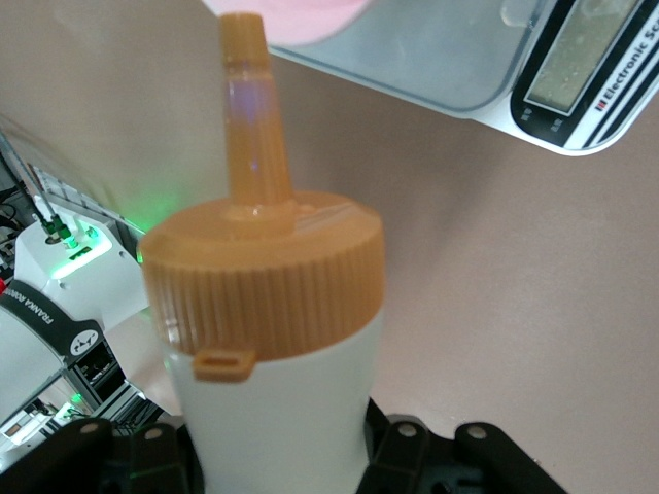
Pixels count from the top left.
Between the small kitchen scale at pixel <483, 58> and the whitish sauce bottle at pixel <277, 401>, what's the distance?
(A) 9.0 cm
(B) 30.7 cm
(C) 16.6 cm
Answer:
C
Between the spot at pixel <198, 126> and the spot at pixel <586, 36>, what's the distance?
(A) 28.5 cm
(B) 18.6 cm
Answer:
A
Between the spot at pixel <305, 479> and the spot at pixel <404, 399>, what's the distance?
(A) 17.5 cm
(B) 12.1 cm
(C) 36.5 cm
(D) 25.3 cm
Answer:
C
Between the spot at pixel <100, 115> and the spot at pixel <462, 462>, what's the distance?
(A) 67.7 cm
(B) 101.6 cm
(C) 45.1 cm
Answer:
C
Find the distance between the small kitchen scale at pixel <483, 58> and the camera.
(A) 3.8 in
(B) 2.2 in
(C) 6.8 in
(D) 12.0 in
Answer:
C
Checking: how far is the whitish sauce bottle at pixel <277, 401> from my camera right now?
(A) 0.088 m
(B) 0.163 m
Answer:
A
